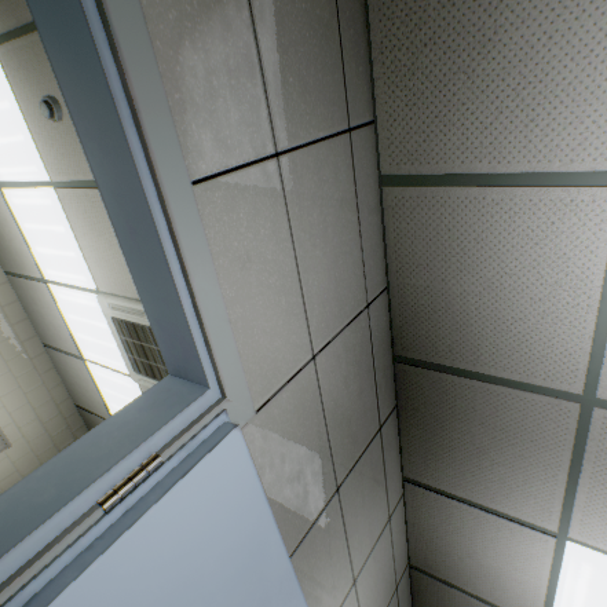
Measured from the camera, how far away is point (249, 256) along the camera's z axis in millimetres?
1457

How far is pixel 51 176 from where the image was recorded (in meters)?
3.77

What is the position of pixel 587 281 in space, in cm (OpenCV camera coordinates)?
(116, -9, 174)

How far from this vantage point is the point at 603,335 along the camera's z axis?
1804 millimetres

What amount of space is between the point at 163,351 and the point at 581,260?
163 cm

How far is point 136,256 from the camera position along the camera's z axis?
4.19 feet

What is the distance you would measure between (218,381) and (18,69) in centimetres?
325

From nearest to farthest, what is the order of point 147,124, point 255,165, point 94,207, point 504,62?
1. point 147,124
2. point 255,165
3. point 504,62
4. point 94,207

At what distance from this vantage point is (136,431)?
4.12 feet

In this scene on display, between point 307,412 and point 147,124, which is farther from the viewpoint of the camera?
point 307,412

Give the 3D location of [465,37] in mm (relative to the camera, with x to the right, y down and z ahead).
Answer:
(599, -970, 1636)

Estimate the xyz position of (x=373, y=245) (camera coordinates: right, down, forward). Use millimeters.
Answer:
(348, -278, 2152)

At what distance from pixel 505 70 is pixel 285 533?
202 centimetres

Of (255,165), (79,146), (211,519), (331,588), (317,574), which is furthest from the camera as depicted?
(79,146)

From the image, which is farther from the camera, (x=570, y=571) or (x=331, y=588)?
(x=570, y=571)

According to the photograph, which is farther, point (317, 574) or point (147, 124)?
point (317, 574)

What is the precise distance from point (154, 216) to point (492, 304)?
1.55 meters

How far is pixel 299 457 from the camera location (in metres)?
1.87

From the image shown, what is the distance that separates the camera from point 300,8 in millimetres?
1501

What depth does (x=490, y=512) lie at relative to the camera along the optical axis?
263cm

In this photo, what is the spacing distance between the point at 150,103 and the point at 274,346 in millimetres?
868

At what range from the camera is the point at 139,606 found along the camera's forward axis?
1.12 meters

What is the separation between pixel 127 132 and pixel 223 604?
138cm
